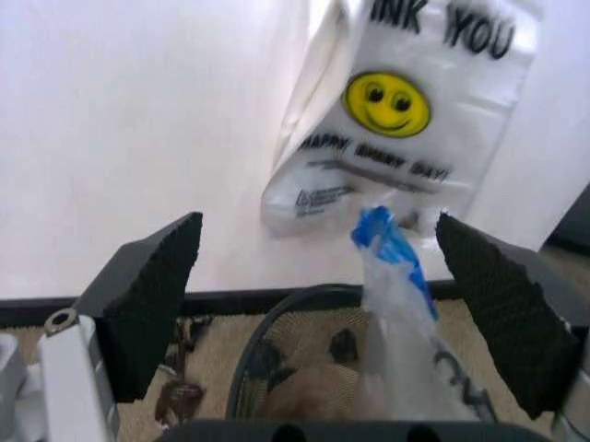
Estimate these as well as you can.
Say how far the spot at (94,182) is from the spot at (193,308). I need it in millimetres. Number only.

239

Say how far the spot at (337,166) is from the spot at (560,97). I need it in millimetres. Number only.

372

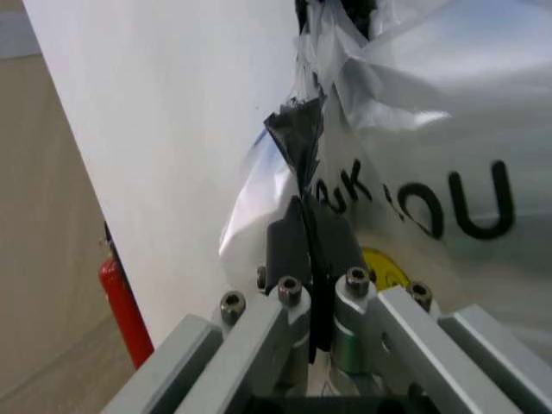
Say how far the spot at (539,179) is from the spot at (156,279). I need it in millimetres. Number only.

685

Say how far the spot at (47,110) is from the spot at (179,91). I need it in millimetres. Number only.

1937

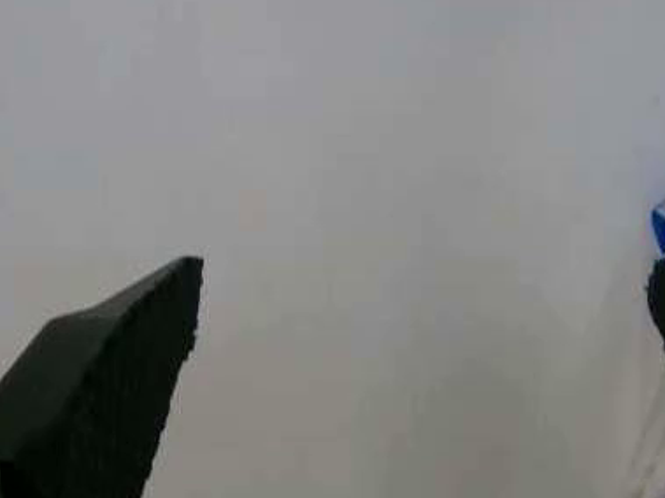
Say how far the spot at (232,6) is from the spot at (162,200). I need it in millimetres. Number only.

144

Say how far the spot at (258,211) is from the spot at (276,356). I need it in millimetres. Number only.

101

